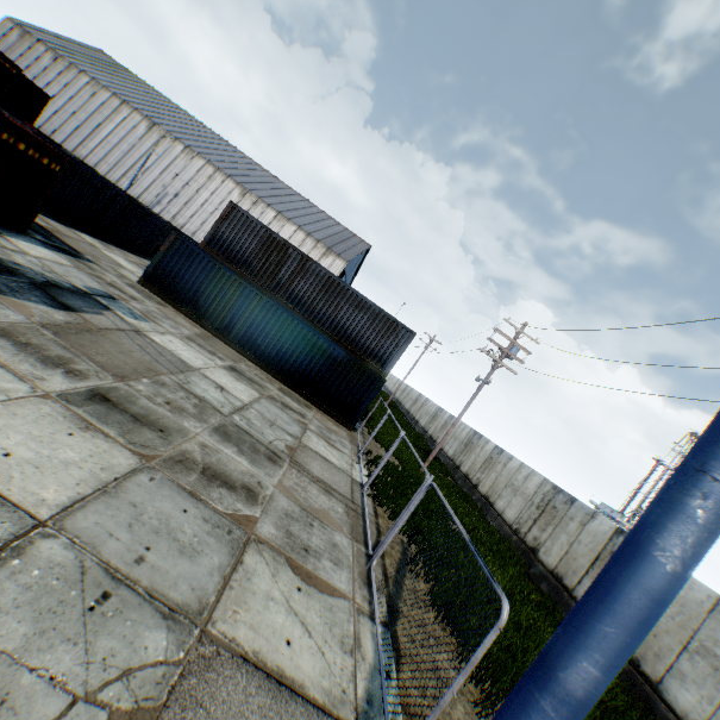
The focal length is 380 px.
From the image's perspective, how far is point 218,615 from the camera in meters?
4.30

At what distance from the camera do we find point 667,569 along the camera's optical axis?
76.8 inches

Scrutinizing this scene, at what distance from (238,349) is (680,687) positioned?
1812cm

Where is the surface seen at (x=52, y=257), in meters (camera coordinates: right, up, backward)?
(-10.30, 3.43, -12.67)

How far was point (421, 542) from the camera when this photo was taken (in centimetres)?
1069

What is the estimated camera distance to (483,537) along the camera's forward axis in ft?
49.6

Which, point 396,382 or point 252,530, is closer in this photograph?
point 252,530

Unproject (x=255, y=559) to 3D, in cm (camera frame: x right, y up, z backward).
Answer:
(-153, -292, -555)

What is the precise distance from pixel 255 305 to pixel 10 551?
15183 millimetres

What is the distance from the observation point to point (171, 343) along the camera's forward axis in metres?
12.6

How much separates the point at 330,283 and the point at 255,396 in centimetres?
929

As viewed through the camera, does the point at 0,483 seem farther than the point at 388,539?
No

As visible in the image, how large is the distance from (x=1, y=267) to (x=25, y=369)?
5152 millimetres

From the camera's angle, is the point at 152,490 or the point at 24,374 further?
the point at 24,374

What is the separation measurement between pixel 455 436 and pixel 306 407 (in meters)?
17.9

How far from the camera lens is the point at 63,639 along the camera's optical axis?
10.3 feet

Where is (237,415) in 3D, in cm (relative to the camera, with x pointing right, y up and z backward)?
(-337, -153, -1040)

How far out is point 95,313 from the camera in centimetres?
1050

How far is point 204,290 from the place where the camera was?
17.8 metres

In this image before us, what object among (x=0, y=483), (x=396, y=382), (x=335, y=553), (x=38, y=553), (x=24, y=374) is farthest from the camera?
(x=396, y=382)

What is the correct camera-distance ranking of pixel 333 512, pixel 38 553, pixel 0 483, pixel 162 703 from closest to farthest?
pixel 162 703 → pixel 38 553 → pixel 0 483 → pixel 333 512

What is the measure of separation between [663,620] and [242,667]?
1215cm

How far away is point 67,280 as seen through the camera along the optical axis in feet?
37.7
